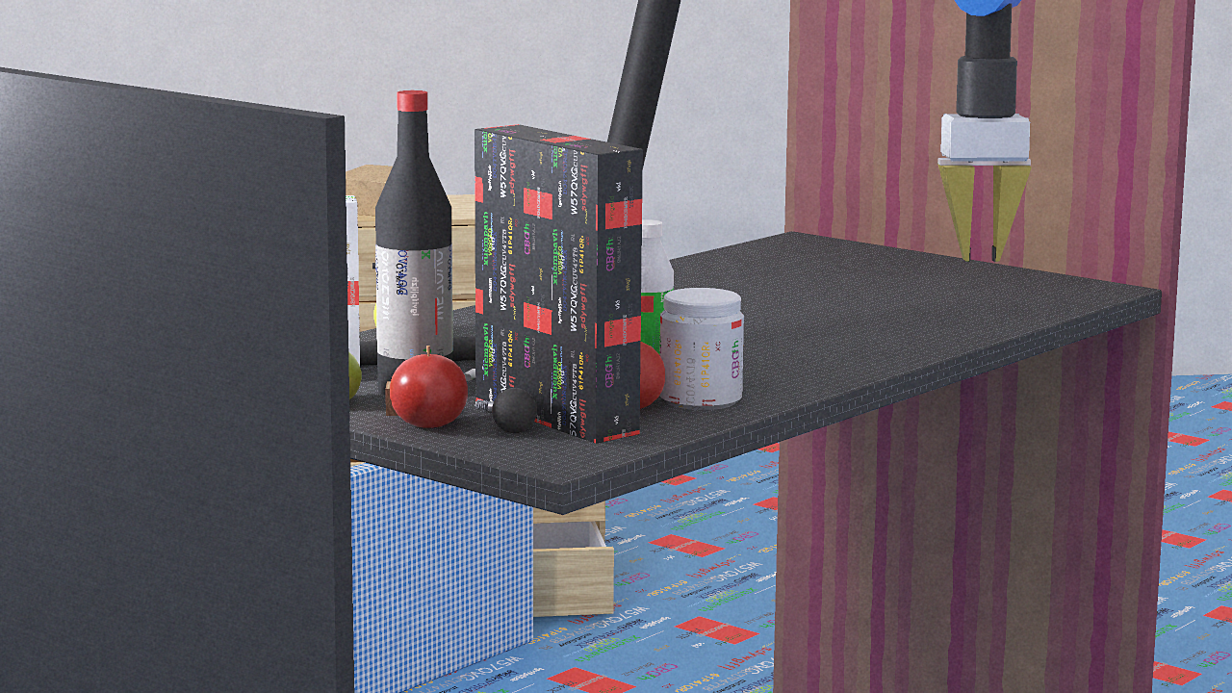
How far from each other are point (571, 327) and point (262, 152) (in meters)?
0.466

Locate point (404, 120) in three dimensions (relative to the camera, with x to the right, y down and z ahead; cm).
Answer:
(-20.7, -22.1, 243.1)

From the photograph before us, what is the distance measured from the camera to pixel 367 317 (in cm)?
440.2

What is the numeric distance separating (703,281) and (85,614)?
3.476 feet

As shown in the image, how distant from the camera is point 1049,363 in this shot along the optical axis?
3125 mm

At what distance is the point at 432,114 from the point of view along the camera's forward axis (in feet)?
18.797

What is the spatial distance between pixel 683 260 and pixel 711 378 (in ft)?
2.437

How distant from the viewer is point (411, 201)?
242.9 cm

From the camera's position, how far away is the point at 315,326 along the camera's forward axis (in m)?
1.935

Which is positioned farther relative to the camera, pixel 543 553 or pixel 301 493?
pixel 543 553

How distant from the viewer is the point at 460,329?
2.766 m

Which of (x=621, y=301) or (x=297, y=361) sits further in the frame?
(x=621, y=301)

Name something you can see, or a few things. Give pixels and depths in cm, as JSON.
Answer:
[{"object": "ball", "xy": [514, 410], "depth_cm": 232.5}, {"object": "bottle", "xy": [413, 249], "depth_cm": 243.6}]

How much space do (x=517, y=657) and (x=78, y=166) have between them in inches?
87.68

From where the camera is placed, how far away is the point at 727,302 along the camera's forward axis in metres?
2.418

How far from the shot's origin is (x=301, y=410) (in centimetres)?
196.2

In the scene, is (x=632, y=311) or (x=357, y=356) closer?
(x=632, y=311)

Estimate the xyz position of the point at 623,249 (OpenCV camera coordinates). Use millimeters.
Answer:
(7, -89, 2291)
